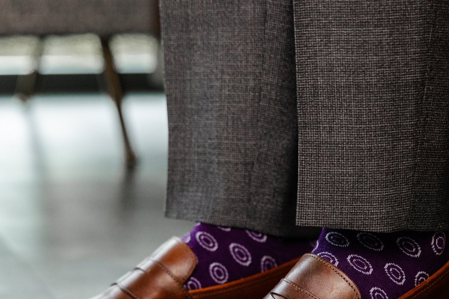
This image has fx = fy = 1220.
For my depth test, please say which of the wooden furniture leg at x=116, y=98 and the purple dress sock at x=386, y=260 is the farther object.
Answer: wooden furniture leg
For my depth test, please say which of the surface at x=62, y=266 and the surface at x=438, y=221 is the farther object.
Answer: surface at x=62, y=266
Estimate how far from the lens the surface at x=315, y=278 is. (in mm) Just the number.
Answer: 857
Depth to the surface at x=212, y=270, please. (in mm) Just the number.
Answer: 962
